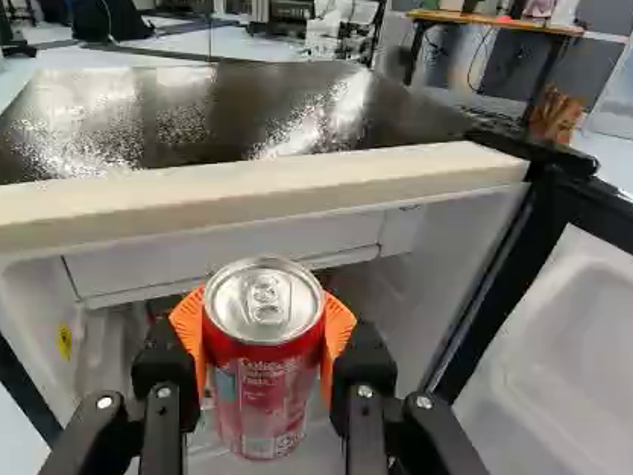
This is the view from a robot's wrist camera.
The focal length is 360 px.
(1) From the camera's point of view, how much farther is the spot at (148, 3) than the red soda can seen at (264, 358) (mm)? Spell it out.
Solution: Six thousand three hundred ninety-eight millimetres
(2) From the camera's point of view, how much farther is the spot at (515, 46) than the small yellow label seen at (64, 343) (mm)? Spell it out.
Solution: Two thousand seven hundred twenty-five millimetres
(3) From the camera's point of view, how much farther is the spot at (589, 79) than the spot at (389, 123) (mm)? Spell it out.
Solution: Two thousand six hundred nineteen millimetres
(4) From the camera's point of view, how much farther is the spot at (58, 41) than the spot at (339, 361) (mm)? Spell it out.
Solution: Four thousand one hundred thirty-one millimetres
